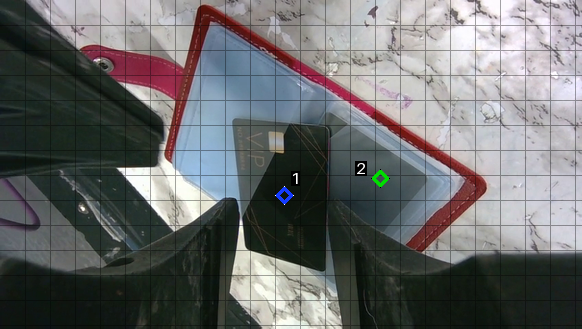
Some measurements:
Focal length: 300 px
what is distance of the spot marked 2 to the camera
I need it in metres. Around 0.137 metres
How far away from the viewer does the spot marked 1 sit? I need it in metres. Around 0.161 metres
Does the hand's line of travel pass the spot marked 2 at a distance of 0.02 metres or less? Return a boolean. False
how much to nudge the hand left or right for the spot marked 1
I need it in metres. Right by 0.001 metres
